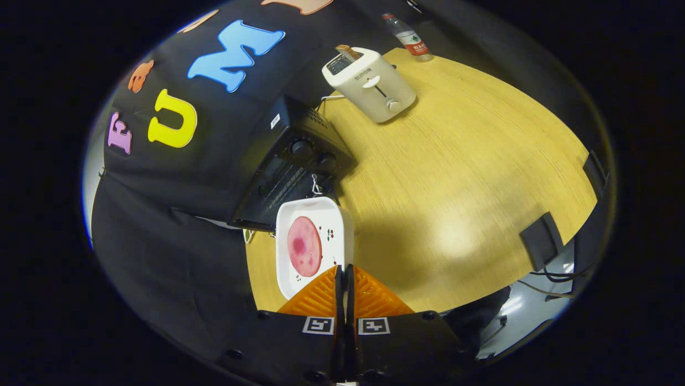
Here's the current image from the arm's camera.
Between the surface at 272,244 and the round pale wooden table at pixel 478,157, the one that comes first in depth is the round pale wooden table at pixel 478,157.
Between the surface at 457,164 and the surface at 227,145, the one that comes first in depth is the surface at 457,164.
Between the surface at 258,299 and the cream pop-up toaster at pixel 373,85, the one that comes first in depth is the cream pop-up toaster at pixel 373,85.
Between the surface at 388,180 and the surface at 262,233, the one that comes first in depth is the surface at 388,180.
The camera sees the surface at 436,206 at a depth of 24 cm.
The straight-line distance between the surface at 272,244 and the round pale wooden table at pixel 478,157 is 65 cm.
